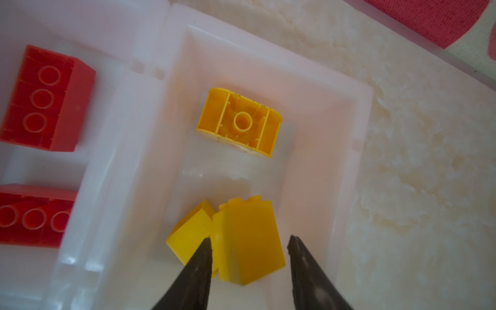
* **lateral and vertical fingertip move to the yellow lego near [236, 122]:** left by 8 mm / up by 46 mm
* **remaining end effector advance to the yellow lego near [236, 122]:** 59 mm
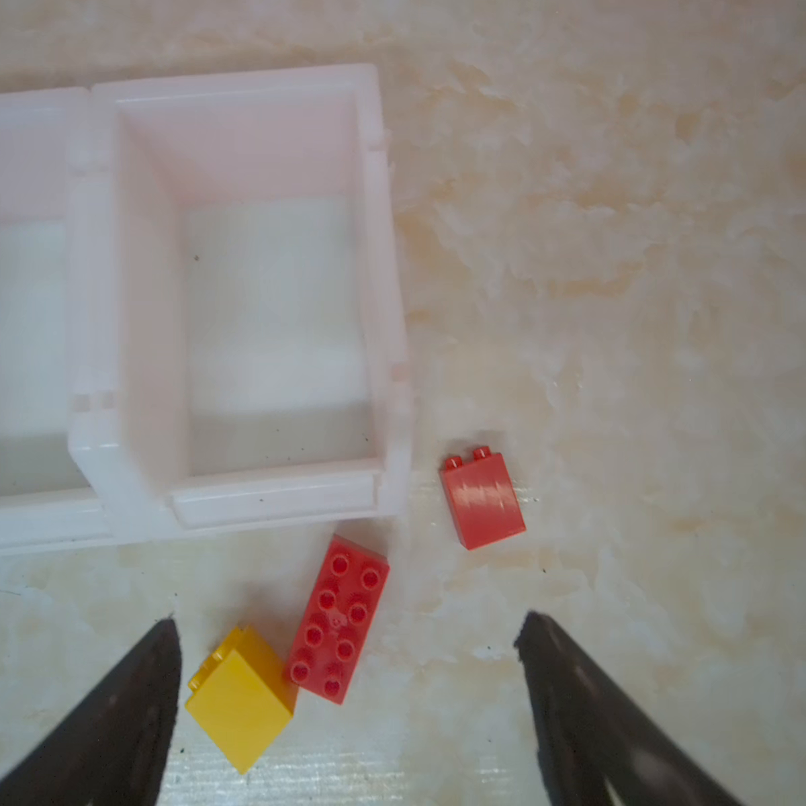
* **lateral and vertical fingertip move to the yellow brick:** left by 48 mm / down by 122 mm
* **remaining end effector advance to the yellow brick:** 59 mm
